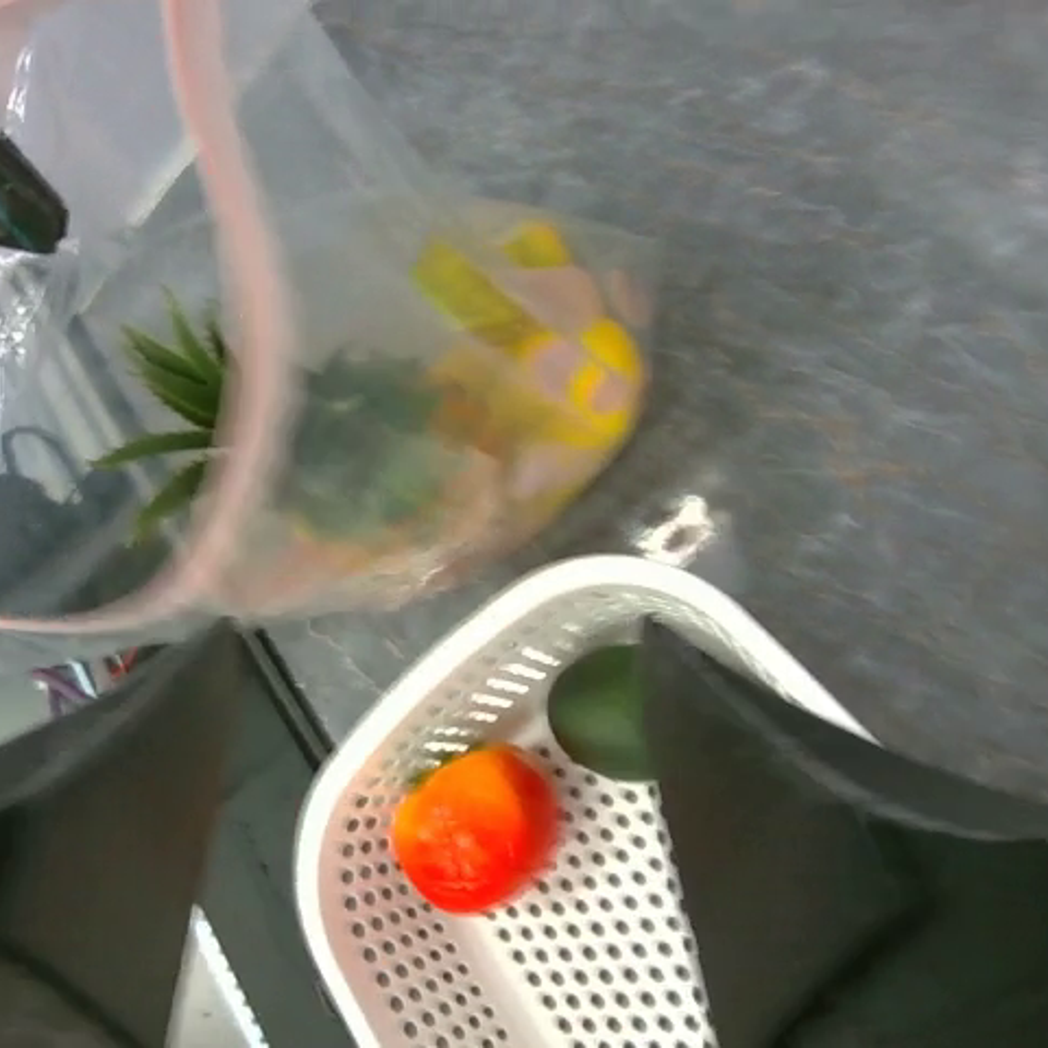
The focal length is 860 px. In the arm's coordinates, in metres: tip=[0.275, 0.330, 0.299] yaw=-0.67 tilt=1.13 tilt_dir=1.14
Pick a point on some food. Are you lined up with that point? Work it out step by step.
Food: at (479, 824)
Where the gripper would land if lowered straight down: (716, 683)
Error right in the image: about -0.090 m
Error up in the image: about -0.059 m
Image right, in the arm's axes = (cos(yaw), sin(yaw)) = (cos(-0.67), sin(-0.67)) = (0.784, -0.621)
Image up, in the arm's axes = (-sin(yaw), cos(yaw)) = (0.621, 0.784)
Move = error right * image right + error up * image up = -0.090 * (0.784, -0.621) + (-0.059) * (0.621, 0.784) = (-0.107, 0.010) m
New position = tip + move = (0.275, 0.330) + (-0.107, 0.010) = (0.168, 0.340) m
Length of the move = sqrt((-0.107)^2 + 0.010^2) = 0.107 m
Lined up (within 0.02 m)? 0.107 >= 0.02, so no
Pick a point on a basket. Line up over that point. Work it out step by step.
Basket: at (586, 961)
Where the gripper would land if lowered straight down: (716, 683)
Error right in the image: about -0.068 m
Error up in the image: about -0.128 m
Image right, in the arm's axes = (cos(yaw), sin(yaw)) = (cos(-0.67), sin(-0.67)) = (0.784, -0.621)
Image up, in the arm's axes = (-sin(yaw), cos(yaw)) = (0.621, 0.784)
Move = error right * image right + error up * image up = -0.068 * (0.784, -0.621) + (-0.128) * (0.621, 0.784) = (-0.133, -0.058) m
New position = tip + move = (0.275, 0.330) + (-0.133, -0.058) = (0.142, 0.272) m
Length of the move = sqrt((-0.133)^2 + (-0.058)^2) = 0.145 m
Lined up before the move (within 0.02 m)? 0.145 >= 0.02, so no
